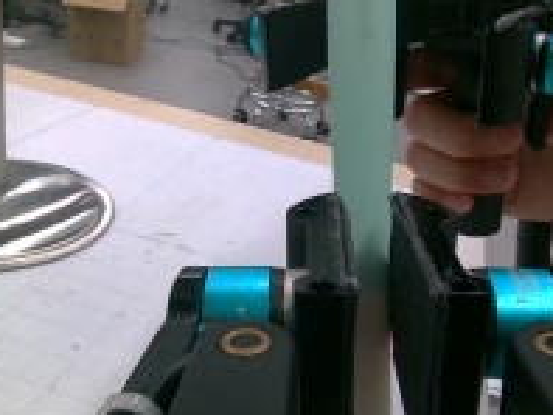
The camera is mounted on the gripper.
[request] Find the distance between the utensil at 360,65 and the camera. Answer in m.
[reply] about 0.100 m
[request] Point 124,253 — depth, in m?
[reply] about 0.374 m
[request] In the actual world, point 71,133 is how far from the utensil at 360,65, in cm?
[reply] about 47.0 cm
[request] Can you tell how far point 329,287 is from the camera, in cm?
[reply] about 7.5 cm
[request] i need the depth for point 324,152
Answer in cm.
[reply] about 58.9 cm
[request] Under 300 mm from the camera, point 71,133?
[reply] no
